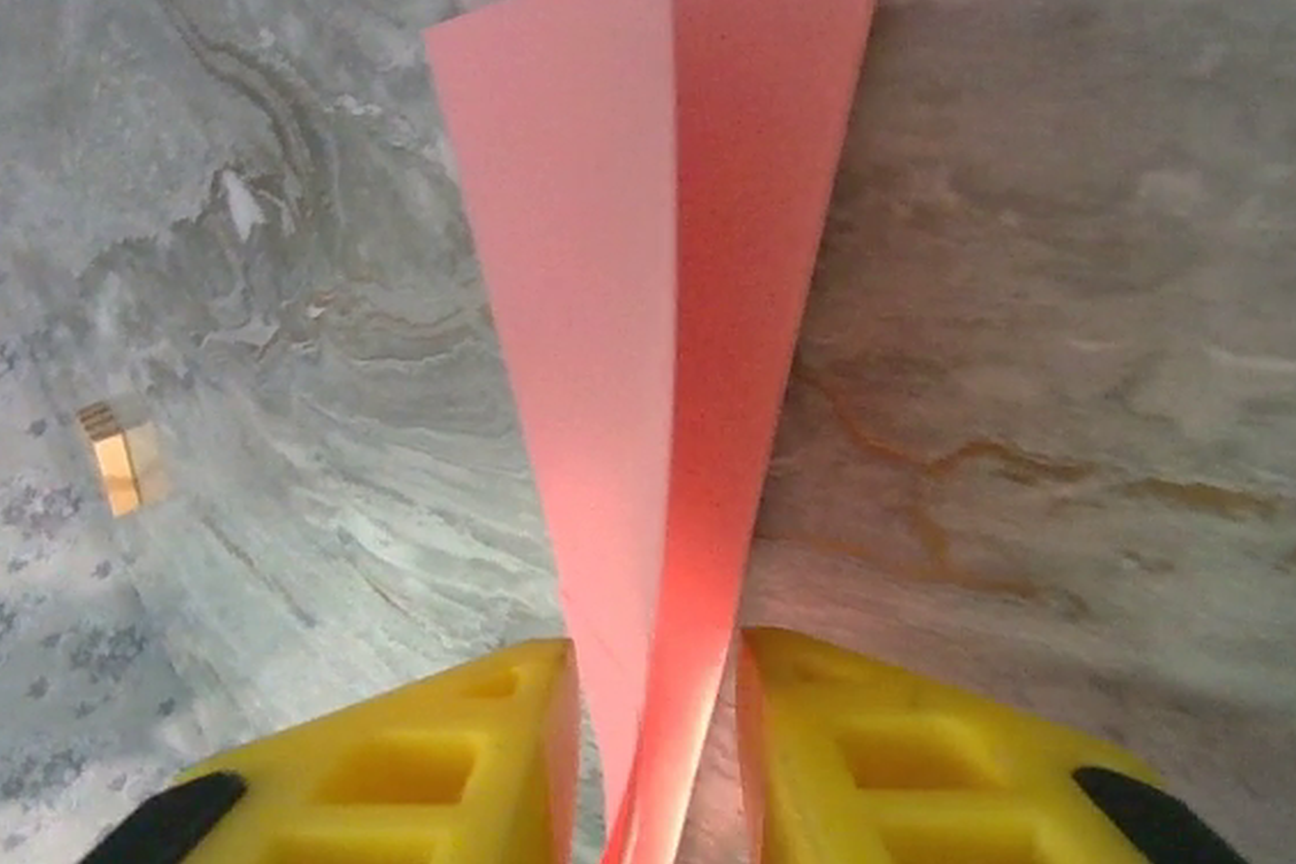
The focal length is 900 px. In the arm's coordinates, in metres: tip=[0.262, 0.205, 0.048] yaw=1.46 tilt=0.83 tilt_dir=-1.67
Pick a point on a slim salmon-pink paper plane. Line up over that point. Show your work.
Slim salmon-pink paper plane: at (649, 106)
Going straight down, the gripper lands at: (851, 534)
Gap right in the picture ≈ -0.030 m
Gap up in the picture ≈ 0.051 m
Picture right, in the arm's axes = (cos(yaw), sin(yaw)) = (cos(1.46), sin(1.46)) = (0.111, 0.994)
Picture up, in the arm's axes = (-sin(yaw), cos(yaw)) = (-0.994, 0.111)
Move = gap right × picture right + gap up × picture up = -0.030 × (0.111, 0.994) + 0.051 × (-0.994, 0.111) = (-0.054, -0.024) m
New position = tip + move = (0.262, 0.205) + (-0.054, -0.024) = (0.208, 0.181) m
Distance to move = √((-0.054)² + (-0.024)²) = 0.059 m
Lined up already (within 0.02 m)? 0.059 ≥ 0.02, so no
